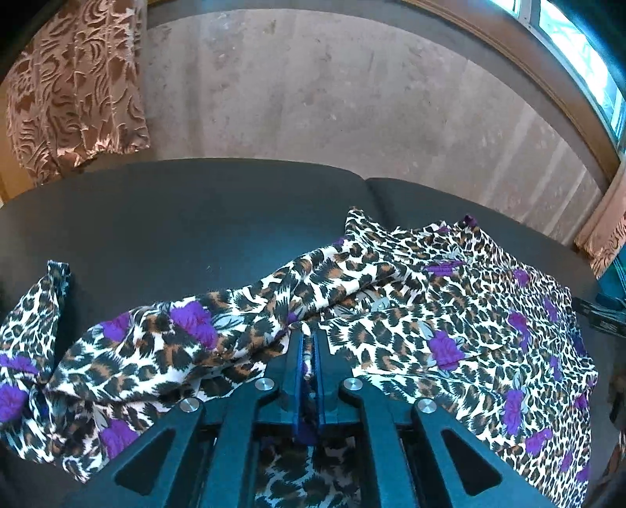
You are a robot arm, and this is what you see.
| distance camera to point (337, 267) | 15 cm. |
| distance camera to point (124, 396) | 7 cm. |
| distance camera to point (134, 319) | 9 cm. |
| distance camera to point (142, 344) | 9 cm. |
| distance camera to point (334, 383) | 8 cm. |
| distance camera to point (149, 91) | 31 cm. |
